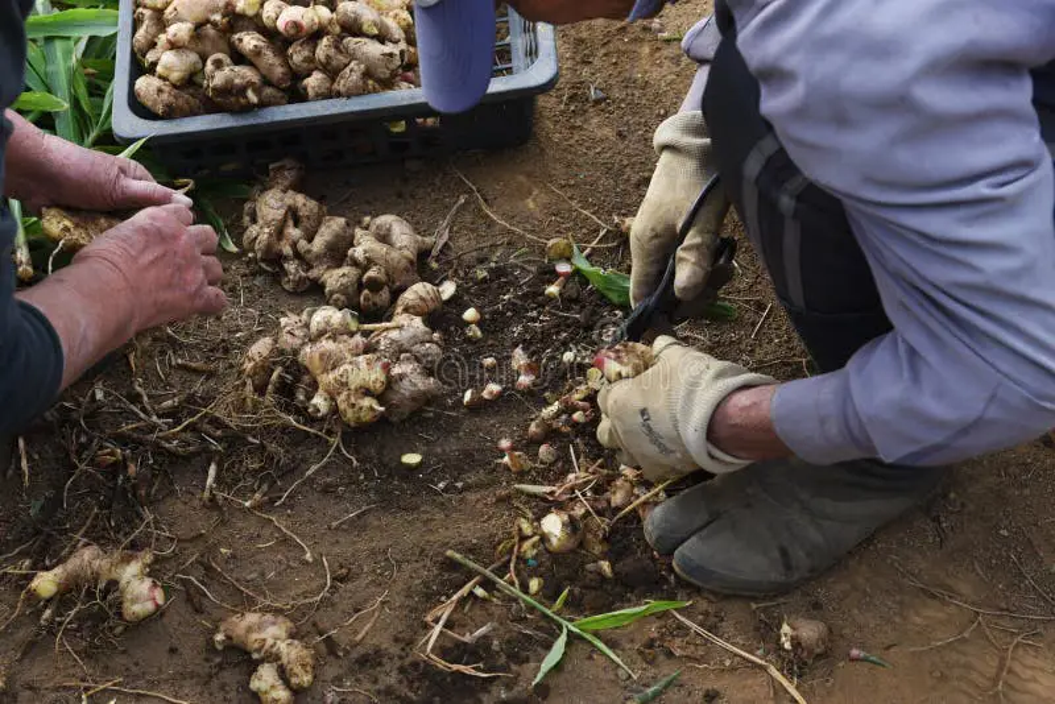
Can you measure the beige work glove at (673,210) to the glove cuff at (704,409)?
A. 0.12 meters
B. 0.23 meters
B. 0.23 meters

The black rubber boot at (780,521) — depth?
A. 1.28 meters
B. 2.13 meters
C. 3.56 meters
A. 1.28 meters

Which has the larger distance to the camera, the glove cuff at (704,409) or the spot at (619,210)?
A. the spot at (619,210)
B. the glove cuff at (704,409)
A. the spot at (619,210)

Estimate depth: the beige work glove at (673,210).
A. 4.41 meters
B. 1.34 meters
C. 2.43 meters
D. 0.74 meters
B. 1.34 meters

